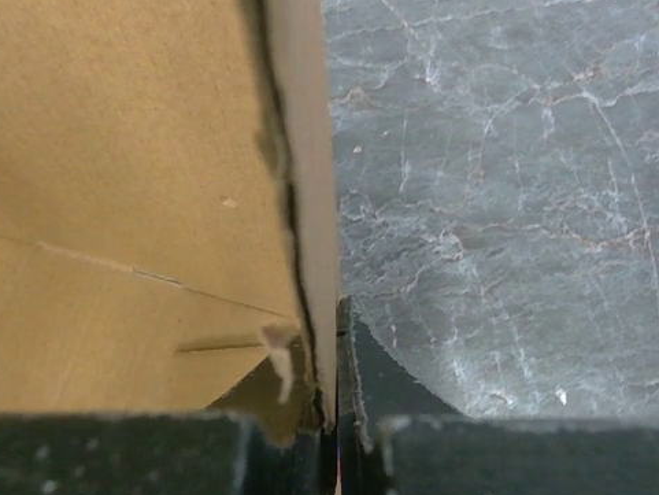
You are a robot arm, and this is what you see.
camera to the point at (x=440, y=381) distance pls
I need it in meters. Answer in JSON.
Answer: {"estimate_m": 0.194}
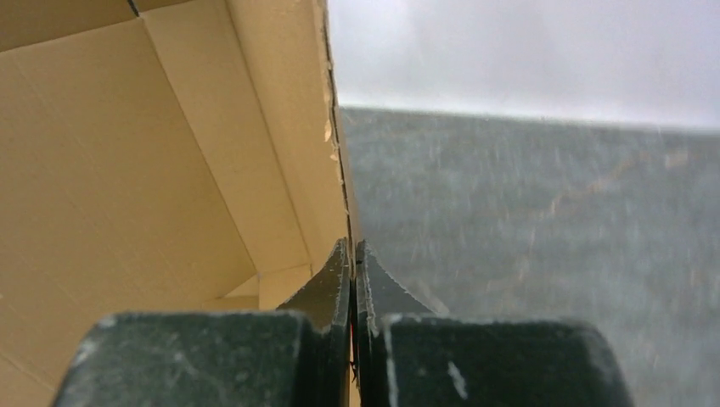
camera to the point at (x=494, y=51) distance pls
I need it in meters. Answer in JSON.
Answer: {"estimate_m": 0.491}
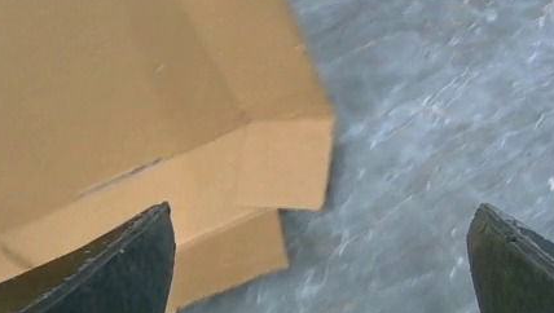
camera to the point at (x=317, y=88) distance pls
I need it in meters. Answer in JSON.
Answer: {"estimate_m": 0.317}
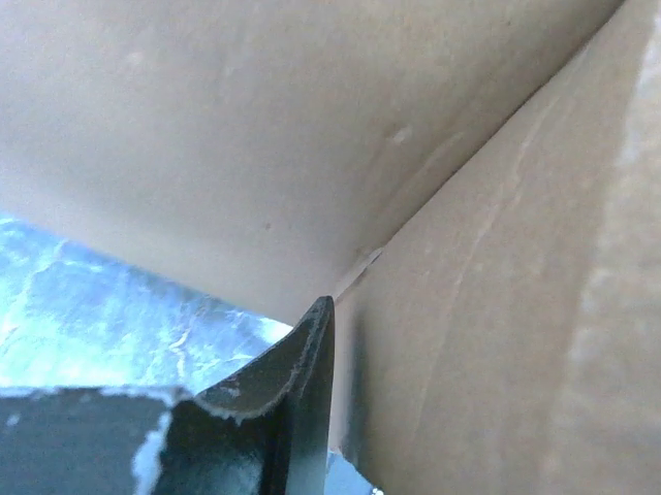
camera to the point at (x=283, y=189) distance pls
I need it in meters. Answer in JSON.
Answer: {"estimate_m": 0.167}
